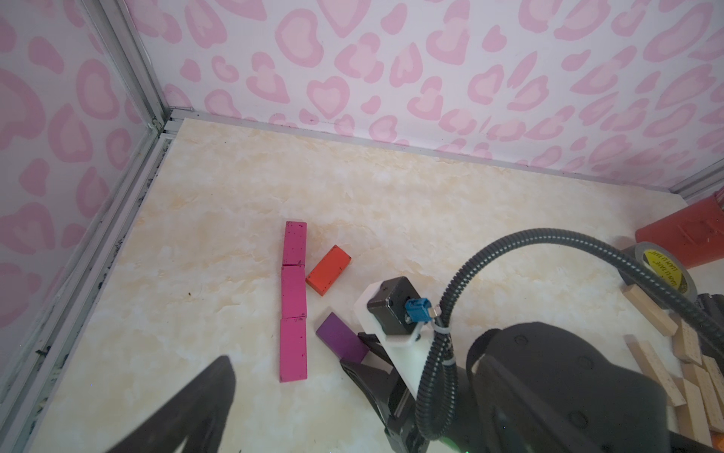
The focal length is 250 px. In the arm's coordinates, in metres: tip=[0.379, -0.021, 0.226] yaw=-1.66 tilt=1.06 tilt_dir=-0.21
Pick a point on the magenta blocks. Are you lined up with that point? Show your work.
Magenta blocks: pixel (293, 290)
Going straight down, the gripper lands at: (312, 391)
Offset right in the image: about -0.034 m
Offset up in the image: about 0.097 m
Image right, in the arm's axes = (cos(yaw), sin(yaw)) = (cos(-1.66), sin(-1.66)) = (-0.089, -0.996)
Image up, in the arm's axes = (-sin(yaw), cos(yaw)) = (0.996, -0.089)
Move = offset right * image right + offset up * image up = -0.034 * (-0.089, -0.996) + 0.097 * (0.996, -0.089) = (0.100, 0.025) m
Target = tip + move = (0.379, -0.021) + (0.100, 0.025) = (0.479, 0.004) m
Distance to move = sqrt(0.100^2 + 0.025^2) = 0.103 m
Lined up (within 0.02 m)? 0.103 >= 0.02, so no
